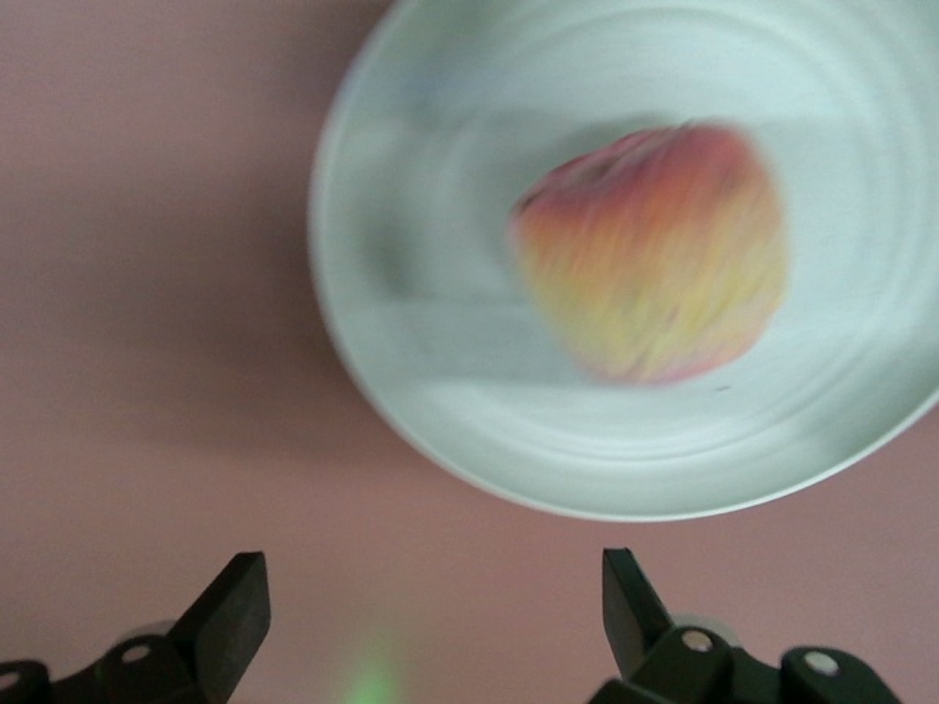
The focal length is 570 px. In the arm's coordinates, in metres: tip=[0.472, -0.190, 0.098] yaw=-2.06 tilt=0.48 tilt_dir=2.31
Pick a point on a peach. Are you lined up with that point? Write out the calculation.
Peach: pixel (650, 241)
Going straight down, the gripper lands at: (481, 377)
Gap right in the picture ≈ 0.054 m
Gap up in the picture ≈ 0.080 m
Picture right, in the arm's axes = (cos(yaw), sin(yaw)) = (cos(-2.06), sin(-2.06)) = (-0.470, -0.883)
Picture up, in the arm's axes = (-sin(yaw), cos(yaw)) = (0.883, -0.470)
Move = gap right × picture right + gap up × picture up = 0.054 × (-0.470, -0.883) + 0.080 × (0.883, -0.470) = (0.045, -0.085) m
Goal = tip + move = (0.472, -0.190) + (0.045, -0.085) = (0.517, -0.275) m
Length of the move = √(0.045² + (-0.085)²) = 0.096 m
Lined up (within 0.02 m)? 0.096 ≥ 0.02, so no
